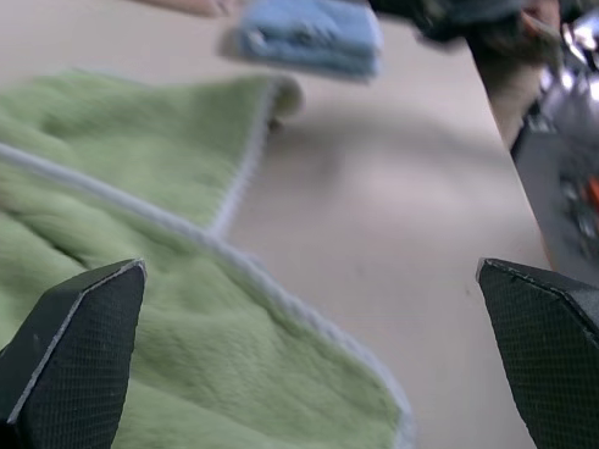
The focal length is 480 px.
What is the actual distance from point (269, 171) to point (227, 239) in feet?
0.231

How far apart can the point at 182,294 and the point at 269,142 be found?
147 millimetres

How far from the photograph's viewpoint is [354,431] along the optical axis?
0.170 metres

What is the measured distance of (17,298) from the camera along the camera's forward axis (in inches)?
6.93

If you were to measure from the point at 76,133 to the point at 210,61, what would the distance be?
17.6 centimetres

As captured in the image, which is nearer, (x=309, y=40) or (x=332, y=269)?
(x=332, y=269)

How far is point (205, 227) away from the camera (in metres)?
0.239

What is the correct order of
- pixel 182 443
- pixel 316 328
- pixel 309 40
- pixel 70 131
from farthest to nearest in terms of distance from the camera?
1. pixel 309 40
2. pixel 70 131
3. pixel 316 328
4. pixel 182 443

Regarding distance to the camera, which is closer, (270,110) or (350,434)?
(350,434)

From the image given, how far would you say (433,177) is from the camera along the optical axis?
0.330m

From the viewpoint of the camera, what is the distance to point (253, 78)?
333mm

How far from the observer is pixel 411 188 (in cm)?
31.2

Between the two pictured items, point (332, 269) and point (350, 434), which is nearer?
point (350, 434)

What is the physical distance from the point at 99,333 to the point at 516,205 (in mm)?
305

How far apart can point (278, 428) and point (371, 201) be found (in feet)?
0.525

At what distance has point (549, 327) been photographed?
78 millimetres

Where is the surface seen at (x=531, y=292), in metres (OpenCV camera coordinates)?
(0.040, 0.012, 0.085)

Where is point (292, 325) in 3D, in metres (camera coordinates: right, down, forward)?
(-0.003, 0.042, 0.202)

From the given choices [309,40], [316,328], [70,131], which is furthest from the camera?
[309,40]

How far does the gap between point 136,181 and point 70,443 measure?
20.8 cm

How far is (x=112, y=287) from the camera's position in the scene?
83mm

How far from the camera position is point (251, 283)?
215 millimetres

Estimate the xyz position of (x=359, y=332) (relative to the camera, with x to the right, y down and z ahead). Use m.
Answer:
(0.025, 0.046, 0.206)
